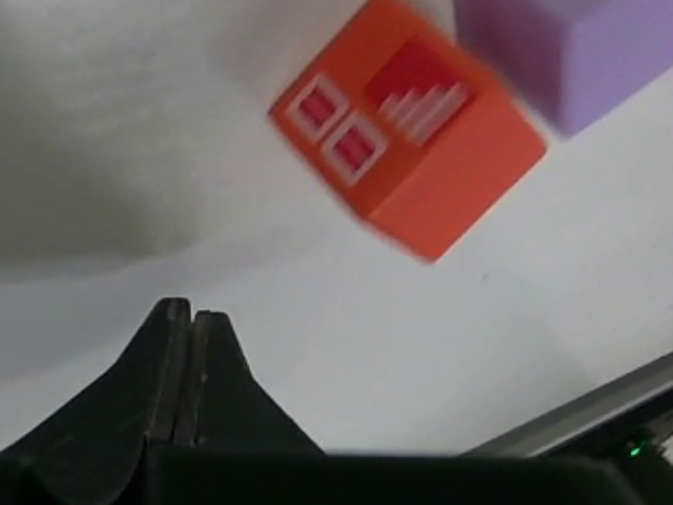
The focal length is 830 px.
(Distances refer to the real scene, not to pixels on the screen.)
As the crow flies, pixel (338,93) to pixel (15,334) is 7.2 cm.
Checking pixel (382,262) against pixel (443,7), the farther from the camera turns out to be pixel (382,262).
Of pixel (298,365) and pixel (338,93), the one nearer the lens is pixel (338,93).
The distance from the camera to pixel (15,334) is 14.5 cm.
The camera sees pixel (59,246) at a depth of 13.6 cm.
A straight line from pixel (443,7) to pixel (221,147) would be 4.8 cm long.
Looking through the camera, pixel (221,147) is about 14.3 cm away.
